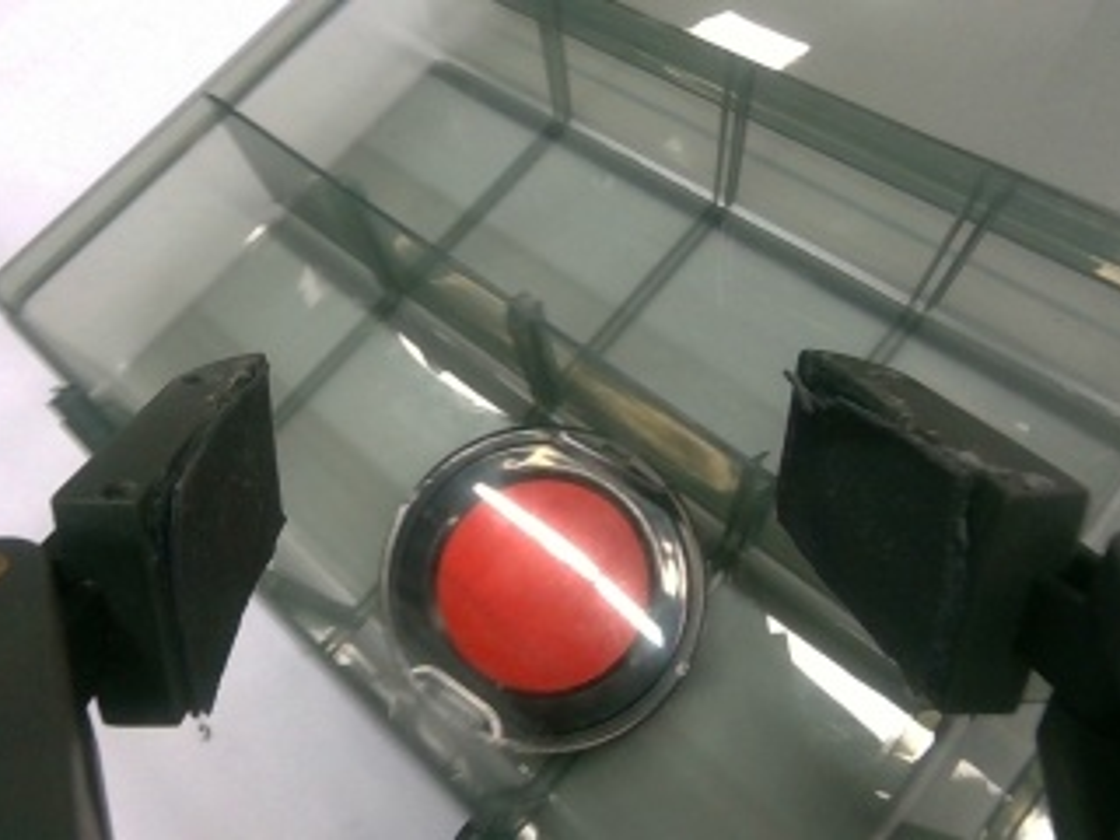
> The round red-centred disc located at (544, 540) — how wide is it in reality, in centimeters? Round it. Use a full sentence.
The real-world width of the round red-centred disc located at (544, 540) is close to 4 cm.
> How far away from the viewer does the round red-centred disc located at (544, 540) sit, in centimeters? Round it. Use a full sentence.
The round red-centred disc located at (544, 540) appears at a camera distance of 15 cm.
